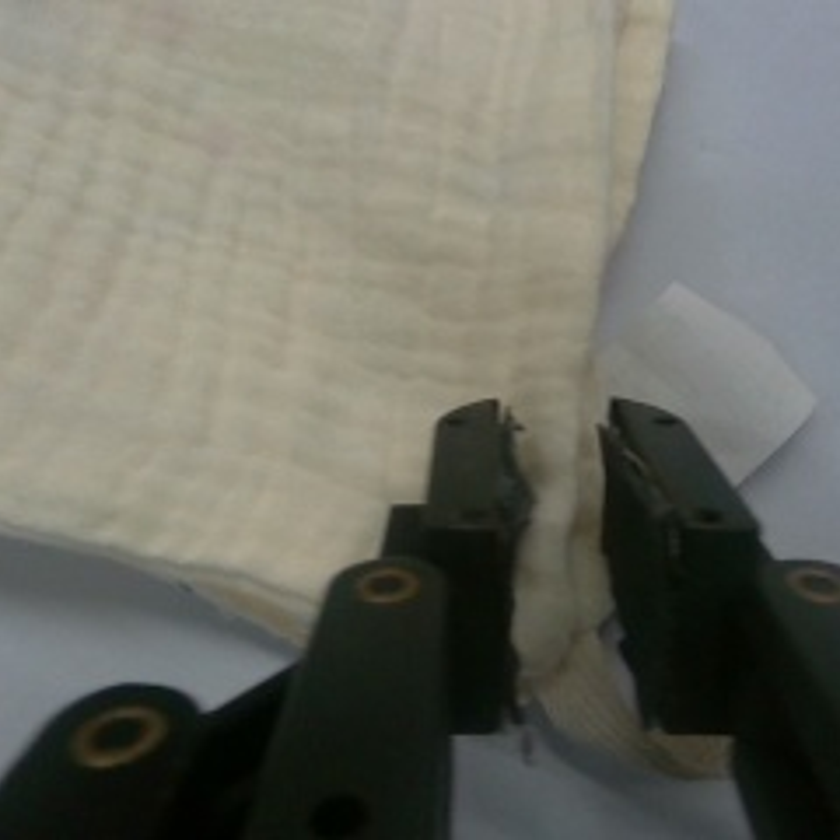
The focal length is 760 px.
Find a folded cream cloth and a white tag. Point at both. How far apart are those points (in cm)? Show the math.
Folded cream cloth: at (222, 299), depth: about 13.6 cm
White tag: at (708, 376), depth: about 13.4 cm
Offset across the image: about 8.7 cm
Depth offset = 13.6 - 13.4 = 0.2 cm
Straight-line distance = sqrt(offset across the image^2 + depth offset^2) = sqrt(8.7^2 + 0.2^2) = 8.7 cm
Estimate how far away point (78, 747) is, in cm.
5.5
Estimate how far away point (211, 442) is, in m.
0.116
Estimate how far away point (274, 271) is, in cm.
14.0
